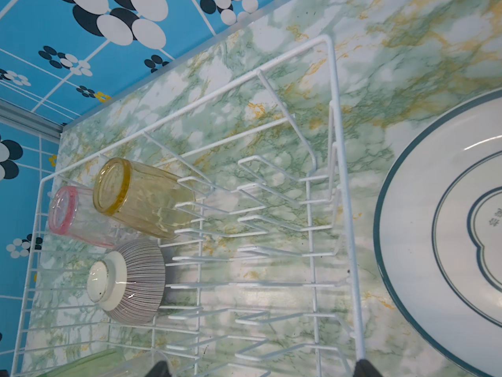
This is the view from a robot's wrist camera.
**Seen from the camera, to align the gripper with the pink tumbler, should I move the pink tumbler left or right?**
right

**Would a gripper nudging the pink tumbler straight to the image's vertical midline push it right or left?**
right

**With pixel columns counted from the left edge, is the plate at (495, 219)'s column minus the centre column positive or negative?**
positive

